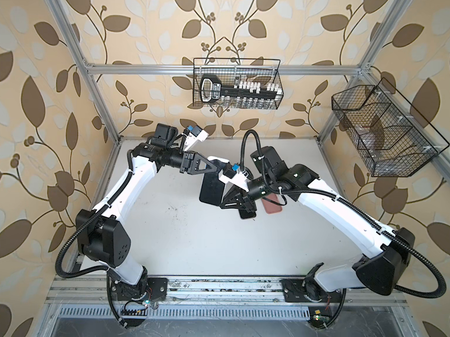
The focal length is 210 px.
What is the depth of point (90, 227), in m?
0.477
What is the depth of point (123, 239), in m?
0.469
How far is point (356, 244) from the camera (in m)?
0.451
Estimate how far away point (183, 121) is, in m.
1.177
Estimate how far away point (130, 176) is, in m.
0.511
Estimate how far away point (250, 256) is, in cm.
90.8
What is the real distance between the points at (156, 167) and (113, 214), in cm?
16.7
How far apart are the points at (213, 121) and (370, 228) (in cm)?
86.8
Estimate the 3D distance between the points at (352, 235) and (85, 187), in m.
1.002
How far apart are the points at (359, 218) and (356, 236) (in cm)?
3.7
